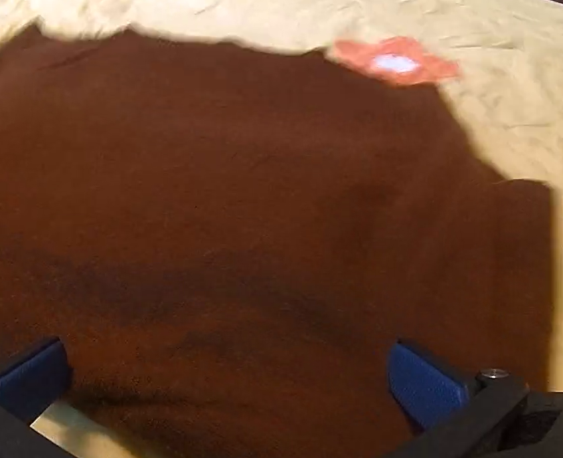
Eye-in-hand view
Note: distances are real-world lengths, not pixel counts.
[request] Checking: how far is the spot at x=200, y=269 from the spot at x=210, y=74?
[reply] 183 millimetres.
[request] What's the distance from my viewpoint to the spot at x=200, y=269?
[reply] 174 millimetres.
[request] When you look at this photo, can you tell me which of the two, the spot at x=342, y=403 or the spot at x=349, y=312, is positioned farther away from the camera that took it?
[reply] The spot at x=349, y=312.
[request] Under 200 millimetres from the camera, the spot at x=392, y=143?
[reply] No.
[request] camera to the spot at x=210, y=74 distance pls
[reply] 314 millimetres.
